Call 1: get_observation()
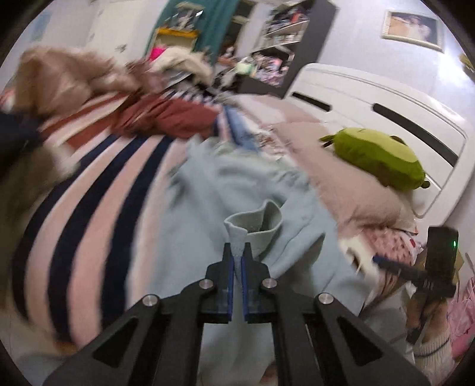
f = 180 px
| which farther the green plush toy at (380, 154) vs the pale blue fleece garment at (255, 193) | The green plush toy. |
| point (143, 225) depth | 209 mm. |
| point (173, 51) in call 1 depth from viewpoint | 1298 mm. |
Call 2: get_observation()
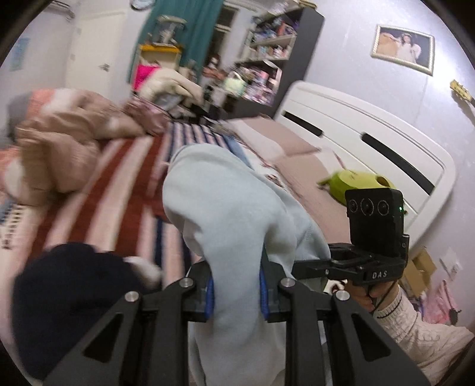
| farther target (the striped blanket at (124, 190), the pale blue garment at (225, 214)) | The striped blanket. |
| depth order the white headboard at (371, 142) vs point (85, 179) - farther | The white headboard at (371, 142). |
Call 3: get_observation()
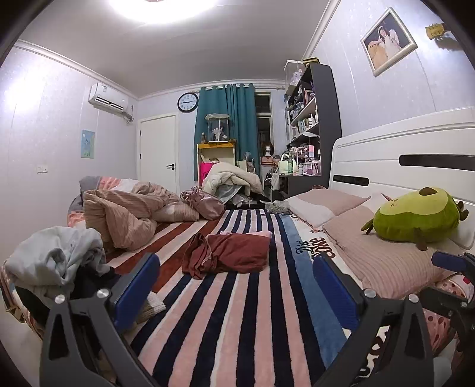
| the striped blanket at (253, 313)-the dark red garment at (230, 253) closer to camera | The striped blanket. |
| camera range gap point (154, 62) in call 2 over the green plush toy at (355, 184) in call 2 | 1254 mm. |
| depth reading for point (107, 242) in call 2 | 369 mm. |
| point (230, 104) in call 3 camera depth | 2982 mm. |
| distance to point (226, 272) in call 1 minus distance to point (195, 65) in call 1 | -1363 mm. |
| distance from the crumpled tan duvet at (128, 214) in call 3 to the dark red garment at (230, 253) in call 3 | 488 mm. |
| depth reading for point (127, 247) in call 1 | 176 mm. |
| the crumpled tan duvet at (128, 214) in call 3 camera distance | 711 mm. |
